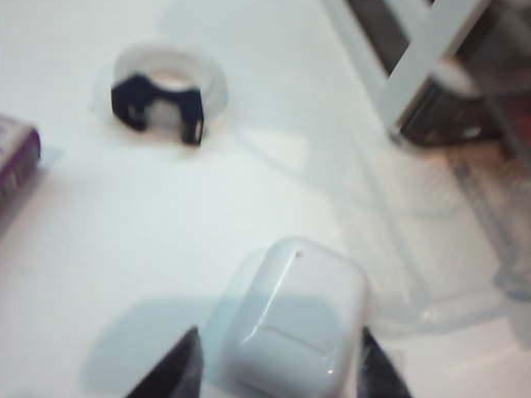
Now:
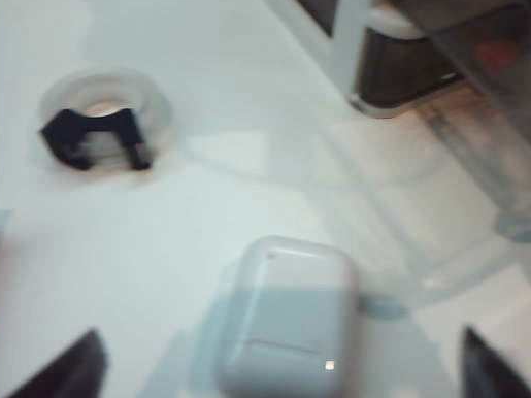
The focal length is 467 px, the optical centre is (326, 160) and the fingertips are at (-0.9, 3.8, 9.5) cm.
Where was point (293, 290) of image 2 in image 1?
[312, 290]
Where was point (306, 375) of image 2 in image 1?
[309, 370]
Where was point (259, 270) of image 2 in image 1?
[285, 265]
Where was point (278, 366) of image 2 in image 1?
[287, 356]
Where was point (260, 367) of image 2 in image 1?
[270, 353]
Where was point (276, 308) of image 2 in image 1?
[295, 303]
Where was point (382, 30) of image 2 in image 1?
[443, 81]
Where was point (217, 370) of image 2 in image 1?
[229, 346]
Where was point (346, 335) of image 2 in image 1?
[352, 343]
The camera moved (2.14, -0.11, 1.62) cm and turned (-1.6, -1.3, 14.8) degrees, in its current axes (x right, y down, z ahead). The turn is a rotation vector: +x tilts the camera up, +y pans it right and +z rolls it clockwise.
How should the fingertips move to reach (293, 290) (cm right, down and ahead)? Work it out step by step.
In image 1: (312, 290)
Lens distortion: small
Without the rotation = (312, 290) rotated by (1.6, 1.3, -14.8) degrees = (354, 274)
Shift in x = 354 - 293 = 61 px
Pixels from centre = 354 - 326 = 28 px
Depth = (focal length · move right - pixels from centre · move ahead) / shift = (467 · 2.14 - 28 · 1.62) / 61 = (999.38 - 45.36) / 61 = 954.02 / 61 = 15.6 cm
Right of the camera = (x - centre x) · depth / focal length = (293 - 326) · 15.6 / 467 = -1.1 cm
Down from the camera = (y - centre y) · depth / focal length = (290 - 160) · 15.6 / 467 = 4.3 cm
From the fingertips = (right, down, depth) - fingertips = (-1.1, 4.3, 15.6) - (-0.9, 3.8, 9.5) = (-0.2, 0.5, 6.1) cm
Between the fingers? no
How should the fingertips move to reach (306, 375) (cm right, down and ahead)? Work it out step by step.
In image 1: (309, 370)
Lens distortion: small
Without the rotation = (309, 370) rotated by (1.6, 1.3, -14.8) degrees = (372, 351)
Shift in x = 372 - 306 = 66 px
Pixels from centre = 372 - 326 = 46 px
Depth = (focal length · move right - pixels from centre · move ahead) / shift = (467 · 2.14 - 46 · 1.62) / 66 = (999.38 - 74.52) / 66 = 924.86 / 66 = 14.0 cm
Right of the camera = (x - centre x) · depth / focal length = (306 - 326) · 14.0 / 467 = -0.6 cm
Down from the camera = (y - centre y) · depth / focal length = (375 - 160) · 14.0 / 467 = 6.4 cm
From the fingertips = (right, down, depth) - fingertips = (-0.6, 6.4, 14.0) - (-0.9, 3.8, 9.5) = (0.3, 2.6, 4.5) cm
Between the fingers? no
